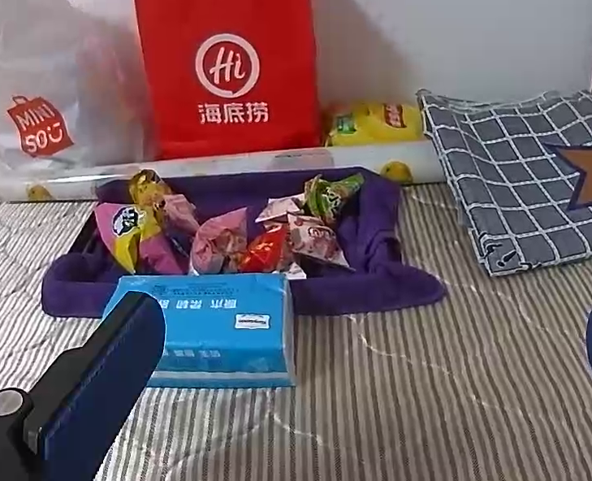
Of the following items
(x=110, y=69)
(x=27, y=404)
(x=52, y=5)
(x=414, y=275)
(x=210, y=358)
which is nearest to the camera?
(x=27, y=404)

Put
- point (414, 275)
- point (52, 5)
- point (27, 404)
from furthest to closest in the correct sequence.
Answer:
point (52, 5)
point (414, 275)
point (27, 404)

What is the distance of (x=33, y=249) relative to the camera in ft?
1.874

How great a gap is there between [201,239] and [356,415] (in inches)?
8.47

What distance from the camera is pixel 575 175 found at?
1.752ft

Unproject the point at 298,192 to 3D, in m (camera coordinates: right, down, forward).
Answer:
(0.003, -0.058, 0.609)

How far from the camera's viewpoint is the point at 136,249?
48.4 cm

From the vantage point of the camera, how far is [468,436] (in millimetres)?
333

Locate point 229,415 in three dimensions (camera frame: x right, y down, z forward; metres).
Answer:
(-0.055, 0.137, 0.373)

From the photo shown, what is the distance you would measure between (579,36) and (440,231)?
0.414m

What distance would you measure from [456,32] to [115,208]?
518 millimetres

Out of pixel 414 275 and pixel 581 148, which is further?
pixel 581 148

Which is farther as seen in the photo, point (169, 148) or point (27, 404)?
point (169, 148)

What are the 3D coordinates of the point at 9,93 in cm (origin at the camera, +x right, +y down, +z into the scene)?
(-39.5, -17.6, 57.7)

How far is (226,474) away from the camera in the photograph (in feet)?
1.089

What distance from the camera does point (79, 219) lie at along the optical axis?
62.2cm

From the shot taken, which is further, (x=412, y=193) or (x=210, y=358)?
(x=412, y=193)

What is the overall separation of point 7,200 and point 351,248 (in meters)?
0.508

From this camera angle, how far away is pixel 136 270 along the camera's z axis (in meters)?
0.480

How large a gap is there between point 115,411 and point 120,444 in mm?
310

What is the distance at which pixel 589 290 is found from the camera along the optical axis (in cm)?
42.8

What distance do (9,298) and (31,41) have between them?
0.307 metres

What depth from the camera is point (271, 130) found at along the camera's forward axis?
0.641 metres
